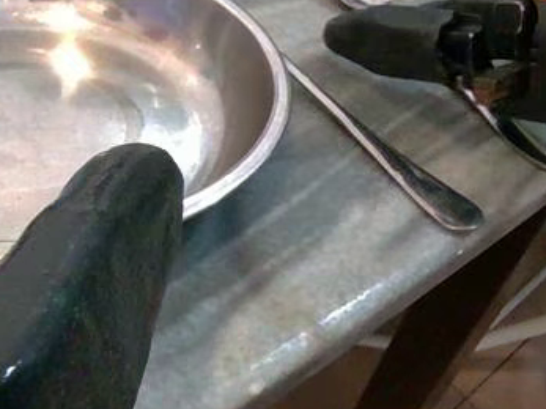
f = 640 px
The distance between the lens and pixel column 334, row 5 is 13 inches.
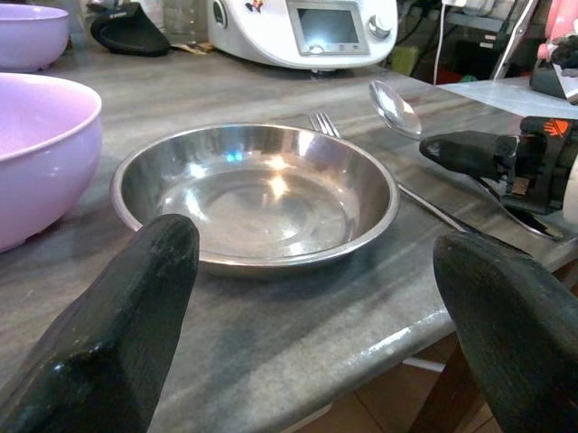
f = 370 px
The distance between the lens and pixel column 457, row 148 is 11 inches.
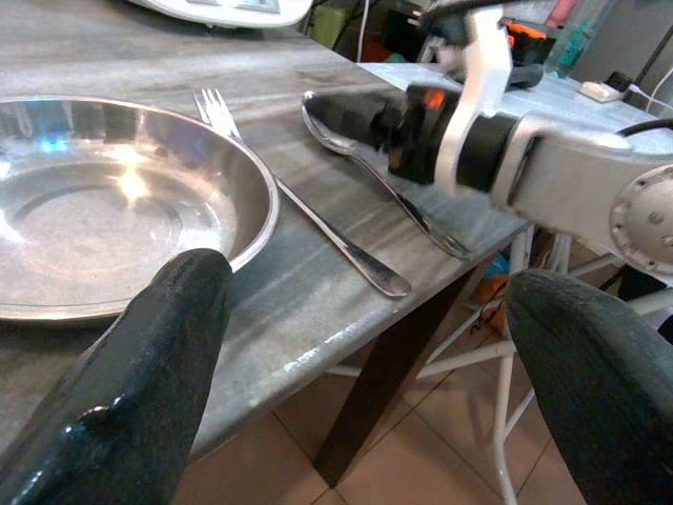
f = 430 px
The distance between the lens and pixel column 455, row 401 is 39 inches.
